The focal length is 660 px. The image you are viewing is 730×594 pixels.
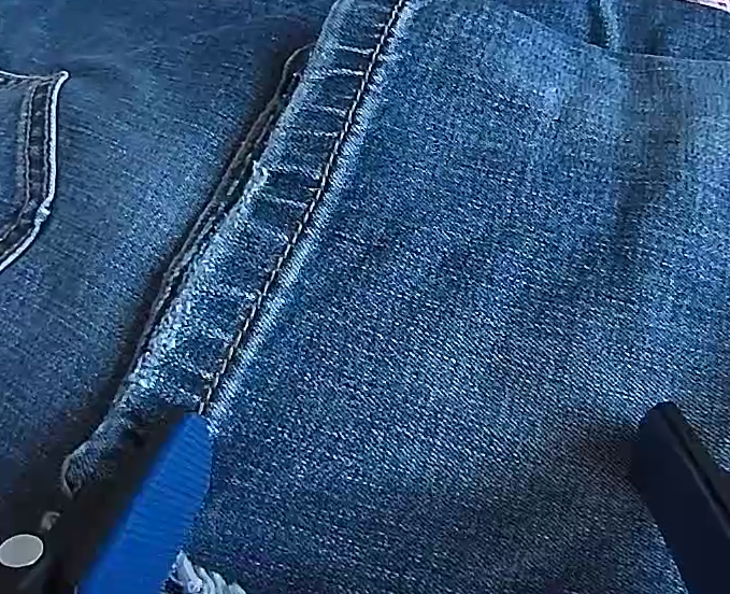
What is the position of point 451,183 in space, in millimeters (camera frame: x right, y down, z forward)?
(18, -24, 138)

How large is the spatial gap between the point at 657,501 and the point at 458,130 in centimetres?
8.8

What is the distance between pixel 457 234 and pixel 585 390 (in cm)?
4.1

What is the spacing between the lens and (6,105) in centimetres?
17.9

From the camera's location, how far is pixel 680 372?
0.115m

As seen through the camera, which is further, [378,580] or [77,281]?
[77,281]

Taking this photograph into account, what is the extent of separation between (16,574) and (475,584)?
0.068m

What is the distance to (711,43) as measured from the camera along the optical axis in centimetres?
15.8

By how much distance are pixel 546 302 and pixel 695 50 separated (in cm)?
9.5

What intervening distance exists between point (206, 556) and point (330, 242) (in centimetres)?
6.6

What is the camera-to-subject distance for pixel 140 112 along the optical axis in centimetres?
16.7

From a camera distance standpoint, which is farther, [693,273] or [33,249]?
[33,249]

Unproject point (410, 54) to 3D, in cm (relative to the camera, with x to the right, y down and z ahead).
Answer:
(1.0, -5.6, 14.8)

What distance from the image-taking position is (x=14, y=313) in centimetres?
14.0

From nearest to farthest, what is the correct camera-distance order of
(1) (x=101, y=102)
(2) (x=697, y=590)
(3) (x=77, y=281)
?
(2) (x=697, y=590) → (3) (x=77, y=281) → (1) (x=101, y=102)

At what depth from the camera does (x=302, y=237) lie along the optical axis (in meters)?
0.136

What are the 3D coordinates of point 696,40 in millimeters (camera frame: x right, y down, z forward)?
(92, -71, 159)

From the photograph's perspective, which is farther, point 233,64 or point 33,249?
point 233,64

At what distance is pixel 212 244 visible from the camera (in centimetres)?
13.7

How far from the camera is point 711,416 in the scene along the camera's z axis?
109 mm

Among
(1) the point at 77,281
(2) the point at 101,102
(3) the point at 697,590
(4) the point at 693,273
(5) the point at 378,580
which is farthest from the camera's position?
(2) the point at 101,102

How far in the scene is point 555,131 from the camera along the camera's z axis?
0.142m

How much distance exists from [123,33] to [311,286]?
123mm
